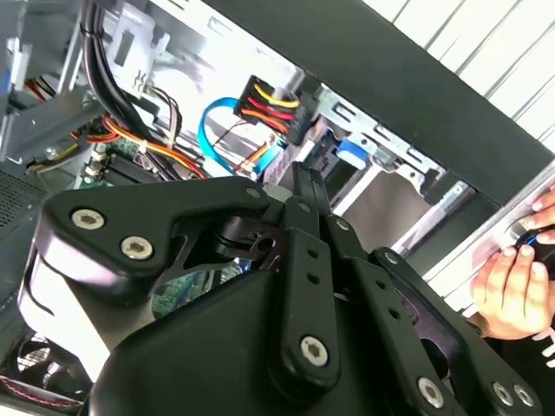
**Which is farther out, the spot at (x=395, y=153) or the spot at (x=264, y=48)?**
The spot at (x=395, y=153), I'd say.

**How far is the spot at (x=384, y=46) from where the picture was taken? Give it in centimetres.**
Estimated at 15 centimeters.

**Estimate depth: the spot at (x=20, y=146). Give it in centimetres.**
The camera is 21 centimeters from the spot at (x=20, y=146).

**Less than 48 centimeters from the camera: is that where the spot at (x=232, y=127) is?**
Yes.

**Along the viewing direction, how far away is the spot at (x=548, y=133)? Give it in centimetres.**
Roughly 34 centimeters from the viewpoint.

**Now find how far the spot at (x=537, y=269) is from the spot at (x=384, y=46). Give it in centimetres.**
About 34 centimeters.

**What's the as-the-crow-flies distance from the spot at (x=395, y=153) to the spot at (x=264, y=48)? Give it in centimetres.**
Straight line: 9 centimeters.

